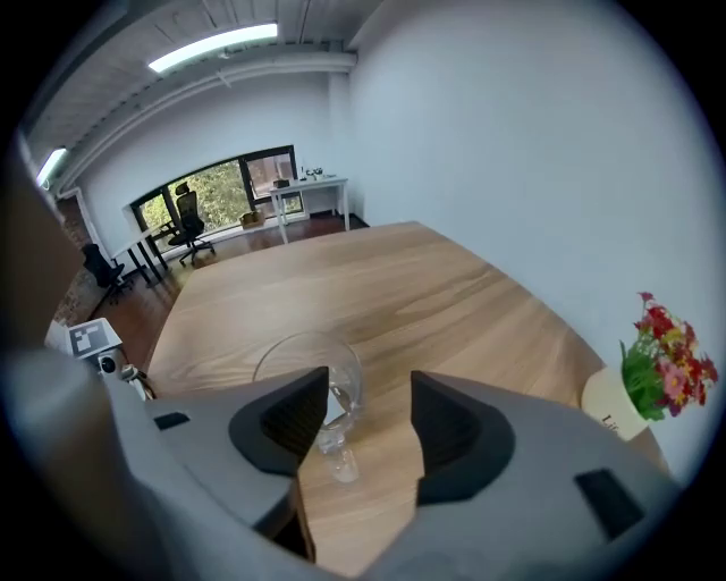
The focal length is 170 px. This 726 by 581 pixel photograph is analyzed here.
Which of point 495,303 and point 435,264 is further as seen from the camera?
point 435,264

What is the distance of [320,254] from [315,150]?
3226 mm

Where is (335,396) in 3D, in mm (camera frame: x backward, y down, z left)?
(-184, 131, 34)

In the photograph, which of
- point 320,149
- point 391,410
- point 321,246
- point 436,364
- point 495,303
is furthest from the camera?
point 320,149

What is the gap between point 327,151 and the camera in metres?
2.574

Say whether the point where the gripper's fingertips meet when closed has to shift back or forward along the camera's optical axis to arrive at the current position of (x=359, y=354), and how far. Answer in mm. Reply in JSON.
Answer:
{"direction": "forward", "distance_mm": 124}

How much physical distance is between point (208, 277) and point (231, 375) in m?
0.355

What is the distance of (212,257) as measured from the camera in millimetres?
2168

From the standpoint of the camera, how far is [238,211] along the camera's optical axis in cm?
272.6

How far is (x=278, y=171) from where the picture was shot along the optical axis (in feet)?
8.492

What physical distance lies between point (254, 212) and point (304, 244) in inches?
119.27

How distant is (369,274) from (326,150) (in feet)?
10.976

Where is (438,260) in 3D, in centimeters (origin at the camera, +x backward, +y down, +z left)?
(-41.6, -7.0, -19.1)

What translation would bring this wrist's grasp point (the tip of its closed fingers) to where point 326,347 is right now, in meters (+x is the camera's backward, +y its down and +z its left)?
(-0.132, 0.035, 0.048)

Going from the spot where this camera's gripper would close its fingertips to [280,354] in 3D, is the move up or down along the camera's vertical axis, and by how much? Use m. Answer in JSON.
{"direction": "down", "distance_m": 0.045}

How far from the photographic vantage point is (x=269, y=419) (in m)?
0.047

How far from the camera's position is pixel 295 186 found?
1919 mm

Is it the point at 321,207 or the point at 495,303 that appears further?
the point at 321,207

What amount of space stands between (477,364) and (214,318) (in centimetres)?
47.0

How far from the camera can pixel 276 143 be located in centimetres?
223.5

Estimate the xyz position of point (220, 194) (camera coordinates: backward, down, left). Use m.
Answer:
(-2.401, -1.738, 2.674)

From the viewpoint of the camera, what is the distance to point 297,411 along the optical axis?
6.4cm

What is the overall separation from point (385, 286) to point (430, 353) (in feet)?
0.519

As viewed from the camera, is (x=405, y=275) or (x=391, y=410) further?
(x=405, y=275)

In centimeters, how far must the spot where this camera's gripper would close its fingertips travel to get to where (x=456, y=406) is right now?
6.7

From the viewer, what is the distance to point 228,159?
2092 millimetres

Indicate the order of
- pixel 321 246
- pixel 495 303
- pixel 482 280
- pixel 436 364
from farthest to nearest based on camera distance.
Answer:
pixel 321 246, pixel 482 280, pixel 495 303, pixel 436 364
